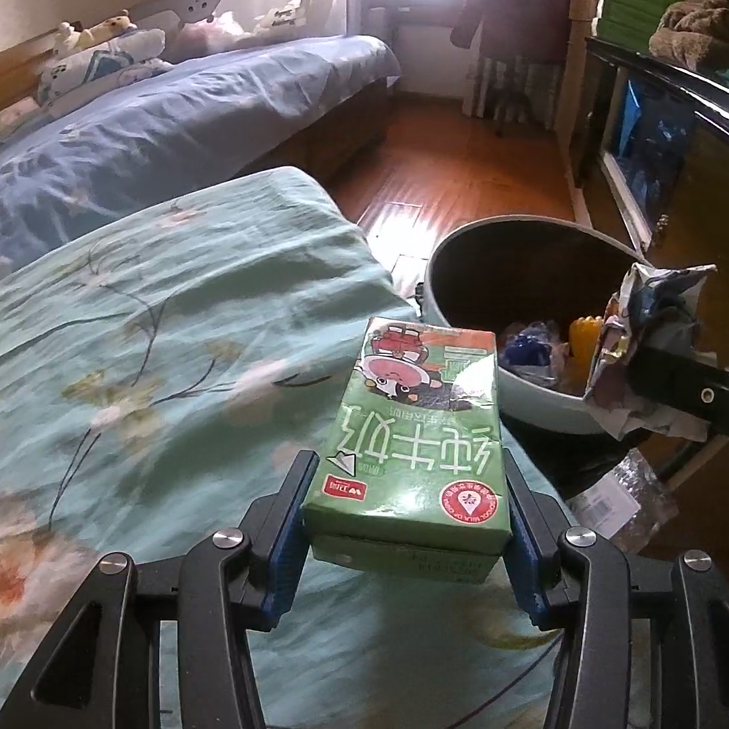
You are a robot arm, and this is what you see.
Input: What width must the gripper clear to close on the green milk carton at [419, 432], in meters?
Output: 0.045 m
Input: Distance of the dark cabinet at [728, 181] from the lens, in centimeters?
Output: 33.4 cm
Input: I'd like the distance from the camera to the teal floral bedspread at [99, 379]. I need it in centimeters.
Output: 18.4 cm
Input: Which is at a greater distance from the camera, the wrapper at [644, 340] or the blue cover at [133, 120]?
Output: the blue cover
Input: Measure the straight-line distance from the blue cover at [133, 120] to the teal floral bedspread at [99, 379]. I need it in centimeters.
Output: 55.9 cm
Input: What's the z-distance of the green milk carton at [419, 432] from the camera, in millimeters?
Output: 107 mm
